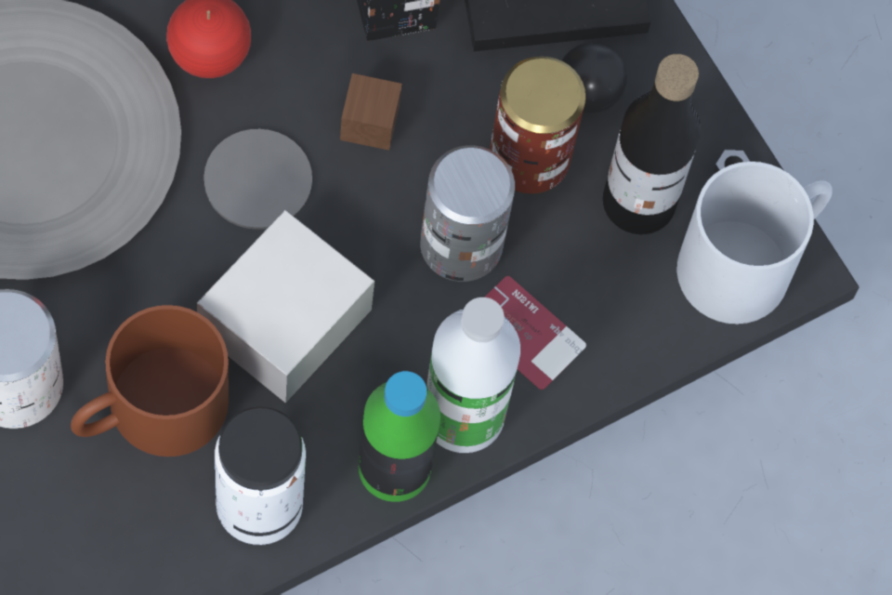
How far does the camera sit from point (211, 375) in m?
2.321

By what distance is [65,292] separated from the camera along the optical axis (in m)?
2.344

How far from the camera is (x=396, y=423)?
216.8 cm

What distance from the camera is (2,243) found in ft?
7.694

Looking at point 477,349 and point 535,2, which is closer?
point 477,349

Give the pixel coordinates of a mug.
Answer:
[747, 233]

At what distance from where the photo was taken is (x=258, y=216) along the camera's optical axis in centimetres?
237.5

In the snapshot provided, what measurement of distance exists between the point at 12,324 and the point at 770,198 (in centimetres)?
60.0

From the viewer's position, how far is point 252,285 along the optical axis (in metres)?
2.290

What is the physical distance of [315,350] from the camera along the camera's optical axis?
2.289 metres

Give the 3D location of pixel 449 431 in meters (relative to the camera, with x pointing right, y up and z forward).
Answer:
(0.002, -0.103, 2.279)

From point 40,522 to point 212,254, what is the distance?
0.257 meters

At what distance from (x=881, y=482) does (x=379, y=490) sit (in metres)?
0.865

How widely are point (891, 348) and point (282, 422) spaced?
41.52 inches

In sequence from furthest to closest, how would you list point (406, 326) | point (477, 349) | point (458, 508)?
point (458, 508), point (406, 326), point (477, 349)

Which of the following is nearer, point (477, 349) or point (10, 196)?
point (477, 349)

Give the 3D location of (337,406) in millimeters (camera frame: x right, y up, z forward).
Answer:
(-84, -85, 2322)

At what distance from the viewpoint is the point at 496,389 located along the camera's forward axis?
2.195m
